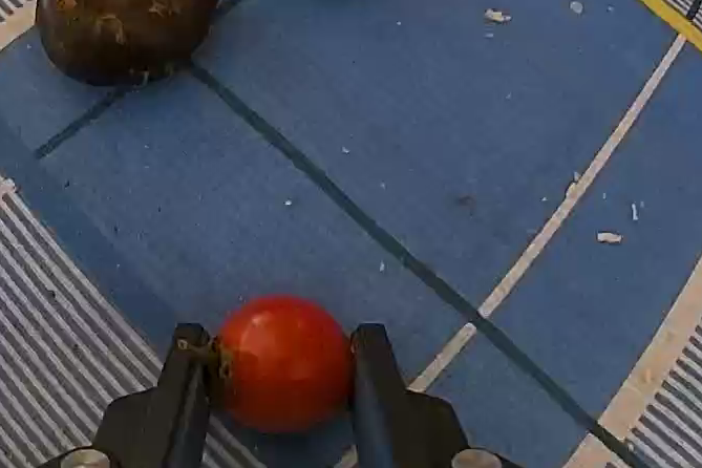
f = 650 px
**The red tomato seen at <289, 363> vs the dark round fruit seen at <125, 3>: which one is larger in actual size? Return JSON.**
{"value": "dark round fruit"}

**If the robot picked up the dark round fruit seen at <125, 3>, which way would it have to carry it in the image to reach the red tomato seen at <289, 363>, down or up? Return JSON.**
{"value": "down"}

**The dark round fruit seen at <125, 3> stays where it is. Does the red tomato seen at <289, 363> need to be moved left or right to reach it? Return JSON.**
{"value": "left"}

